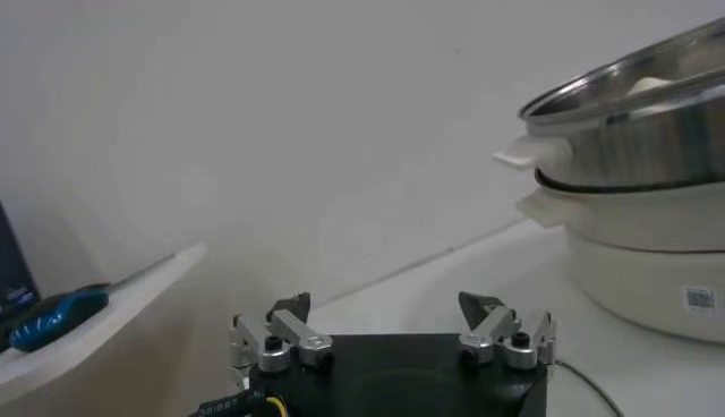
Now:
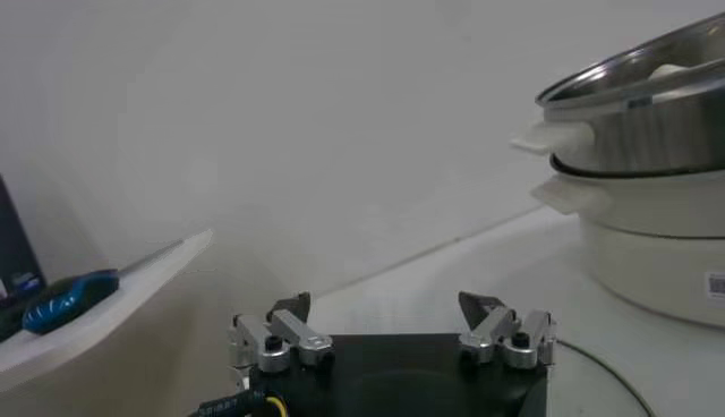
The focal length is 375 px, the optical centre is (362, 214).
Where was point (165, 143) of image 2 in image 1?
[159, 156]
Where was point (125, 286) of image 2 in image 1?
[115, 301]
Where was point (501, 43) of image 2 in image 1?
[489, 55]
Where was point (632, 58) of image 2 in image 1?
[613, 71]
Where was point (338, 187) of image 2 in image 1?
[330, 198]
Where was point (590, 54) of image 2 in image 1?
[578, 65]
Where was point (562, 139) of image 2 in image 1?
[542, 155]
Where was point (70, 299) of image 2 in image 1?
[58, 317]
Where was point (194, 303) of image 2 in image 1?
[188, 315]
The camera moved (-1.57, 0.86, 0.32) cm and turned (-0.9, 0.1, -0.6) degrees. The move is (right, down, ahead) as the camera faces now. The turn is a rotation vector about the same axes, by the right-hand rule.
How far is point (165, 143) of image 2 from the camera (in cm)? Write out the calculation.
In image 1: (159, 156)
Lens distortion: small
Without the rotation = (159, 156) rotated by (0.9, -0.1, 0.6) degrees = (158, 148)
Shift in x = 158 − 165 = -7 px, too small to triangulate
Estimated depth ≈ 65.0 cm
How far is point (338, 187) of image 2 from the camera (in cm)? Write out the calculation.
In image 1: (330, 198)
Lens distortion: small
Without the rotation = (330, 198) rotated by (0.9, -0.1, 0.6) degrees = (330, 192)
Shift in x = 330 − 338 = -8 px, too small to triangulate
Estimated depth ≈ 67.1 cm
